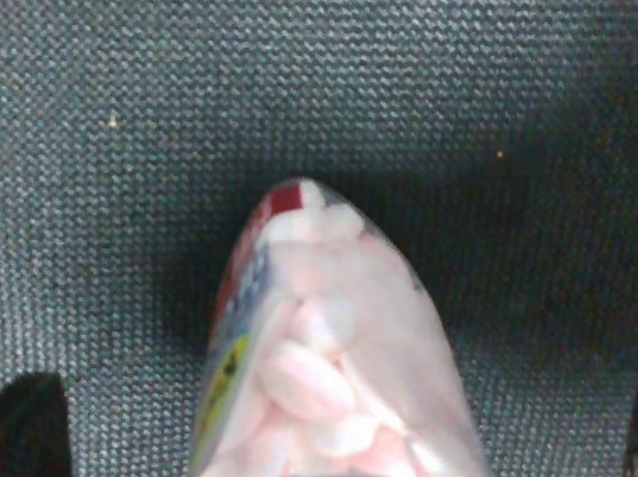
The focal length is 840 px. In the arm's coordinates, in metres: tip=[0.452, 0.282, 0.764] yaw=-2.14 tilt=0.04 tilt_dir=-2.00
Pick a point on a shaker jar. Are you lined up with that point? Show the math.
Shaker jar: at (335, 441)
Spot straight below the gripper: (330, 313)
Error right in the image ~ -0.002 m
Error up in the image ~ 0.019 m (measured in the arm's xy plane; from this camera angle, the point appears below the landing spot)
Image right, in the arm's axes = (cos(yaw), sin(yaw)) = (cos(-2.14), sin(-2.14)) = (-0.539, -0.842)
Image up, in the arm's axes = (-sin(yaw), cos(yaw)) = (0.842, -0.539)
Move = error right * image right + error up * image up = -0.002 * (-0.539, -0.842) + 0.019 * (0.842, -0.539) = (0.017, -0.009) m
Goal = tip + move = (0.452, 0.282) + (0.017, -0.009) = (0.469, 0.273) m
Length of the move = sqrt(0.017**2 + (-0.009)**2) = 0.019 m
Lined up (within 0.02 m)? 0.019 < 0.02, so yes
